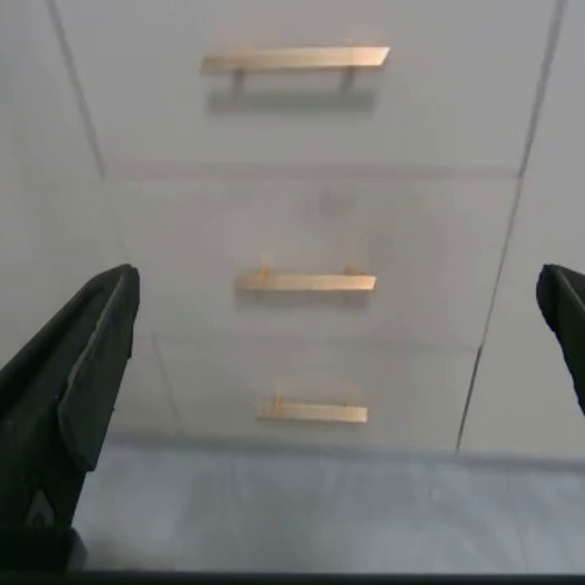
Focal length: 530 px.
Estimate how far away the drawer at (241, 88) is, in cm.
45.3
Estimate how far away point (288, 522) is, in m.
0.739
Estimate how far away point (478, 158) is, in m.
0.475
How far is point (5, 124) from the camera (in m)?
0.503
